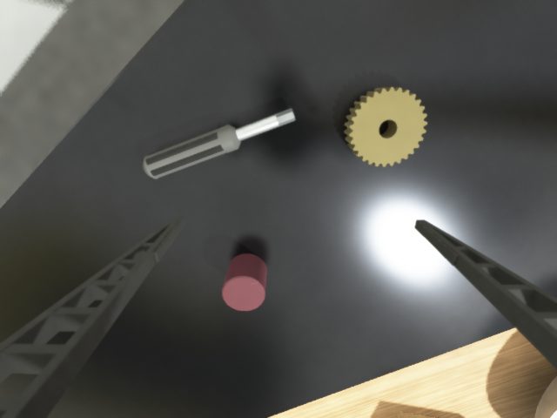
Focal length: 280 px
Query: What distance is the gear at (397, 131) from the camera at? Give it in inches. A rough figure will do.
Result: 6 inches
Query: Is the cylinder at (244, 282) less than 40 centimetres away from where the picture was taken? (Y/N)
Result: Y
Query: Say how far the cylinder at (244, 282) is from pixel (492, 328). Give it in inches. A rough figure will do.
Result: 8 inches
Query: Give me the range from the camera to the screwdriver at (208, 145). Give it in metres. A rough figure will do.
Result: 0.16 metres
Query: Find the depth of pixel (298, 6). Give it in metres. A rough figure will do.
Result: 0.15 metres
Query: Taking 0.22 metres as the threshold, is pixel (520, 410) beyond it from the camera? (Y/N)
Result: Y
